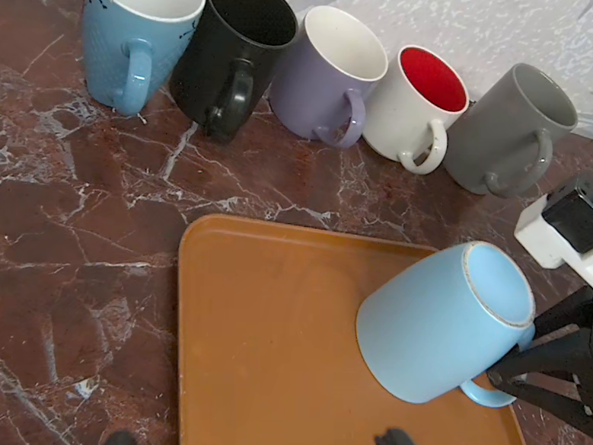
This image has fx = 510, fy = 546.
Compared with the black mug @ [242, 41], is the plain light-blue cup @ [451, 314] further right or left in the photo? right
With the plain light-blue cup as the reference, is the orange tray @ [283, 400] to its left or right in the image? left
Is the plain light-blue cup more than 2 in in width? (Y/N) Y
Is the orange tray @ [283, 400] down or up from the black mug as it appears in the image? down
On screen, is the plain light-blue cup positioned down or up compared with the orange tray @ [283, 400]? up
